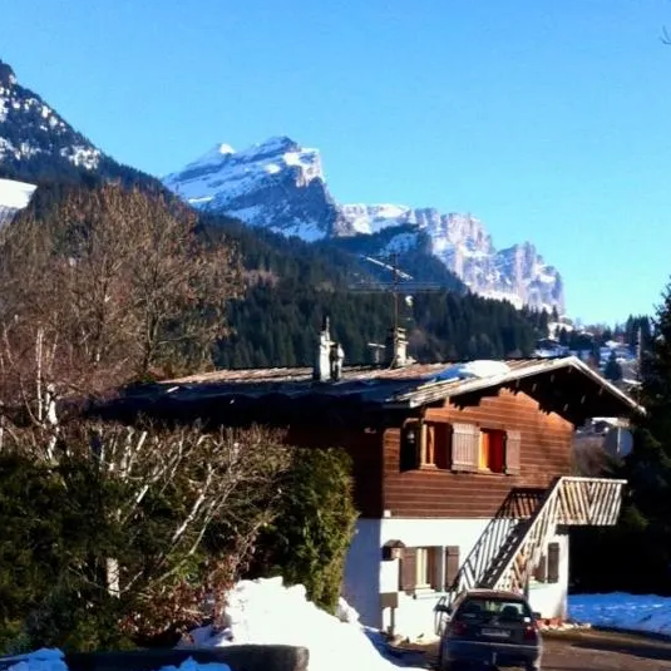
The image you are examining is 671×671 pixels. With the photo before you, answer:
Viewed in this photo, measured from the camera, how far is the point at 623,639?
99.8ft

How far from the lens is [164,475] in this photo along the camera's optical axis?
731 inches

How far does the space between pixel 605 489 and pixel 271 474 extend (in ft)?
47.9

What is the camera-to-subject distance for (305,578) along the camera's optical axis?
2133 centimetres

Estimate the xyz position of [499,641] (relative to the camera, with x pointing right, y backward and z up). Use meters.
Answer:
(2.48, -20.12, -4.63)

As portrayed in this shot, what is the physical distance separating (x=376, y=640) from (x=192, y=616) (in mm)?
6139

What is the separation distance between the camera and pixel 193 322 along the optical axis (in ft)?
141

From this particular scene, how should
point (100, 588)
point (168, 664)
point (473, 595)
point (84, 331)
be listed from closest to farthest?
point (168, 664), point (100, 588), point (473, 595), point (84, 331)

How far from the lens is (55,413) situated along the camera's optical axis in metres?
22.8

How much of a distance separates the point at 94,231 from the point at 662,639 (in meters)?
21.6

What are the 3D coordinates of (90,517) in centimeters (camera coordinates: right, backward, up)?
(-316, -1715, -235)

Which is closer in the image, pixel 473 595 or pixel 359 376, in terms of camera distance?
pixel 473 595

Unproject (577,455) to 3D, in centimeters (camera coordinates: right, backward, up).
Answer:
(1352, -7423, -672)

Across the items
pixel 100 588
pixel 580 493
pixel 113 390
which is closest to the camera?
pixel 100 588

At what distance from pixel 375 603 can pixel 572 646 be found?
14.8ft

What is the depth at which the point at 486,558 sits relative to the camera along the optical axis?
2901cm

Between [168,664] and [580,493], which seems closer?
[168,664]

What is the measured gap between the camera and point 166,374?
35754mm

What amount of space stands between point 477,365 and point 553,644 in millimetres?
5834

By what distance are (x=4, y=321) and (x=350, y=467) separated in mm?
14631

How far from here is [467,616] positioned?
20.3m

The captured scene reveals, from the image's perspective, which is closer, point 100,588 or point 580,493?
point 100,588

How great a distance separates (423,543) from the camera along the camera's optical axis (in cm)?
2663
